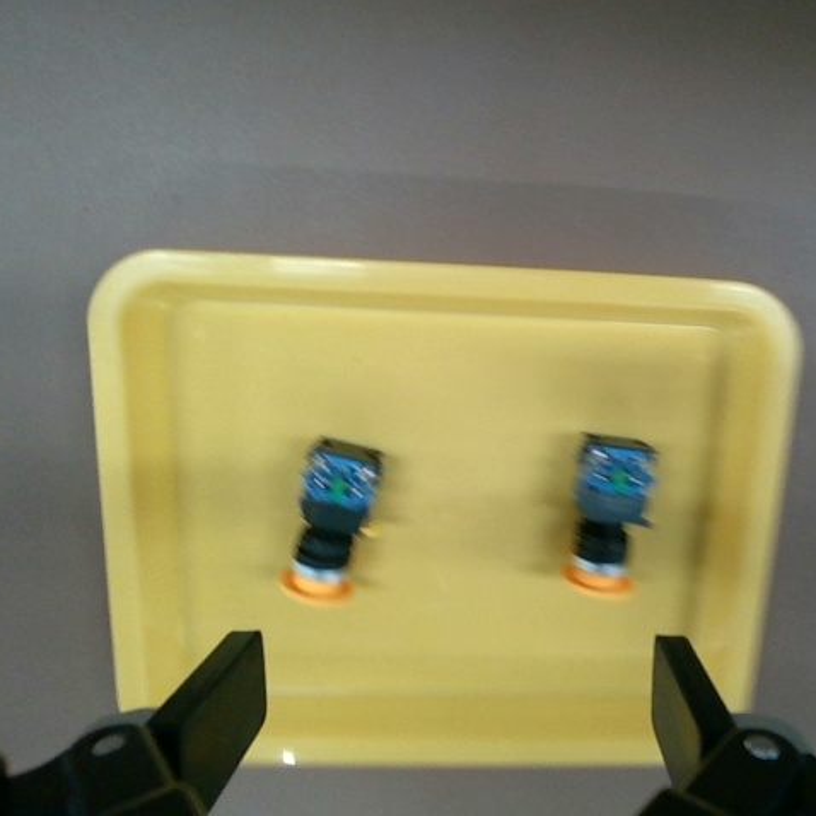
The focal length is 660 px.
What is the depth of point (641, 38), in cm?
31.6
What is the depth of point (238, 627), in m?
0.364
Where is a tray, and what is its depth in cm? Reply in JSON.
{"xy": [164, 338], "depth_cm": 32.4}
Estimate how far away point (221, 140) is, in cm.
31.3
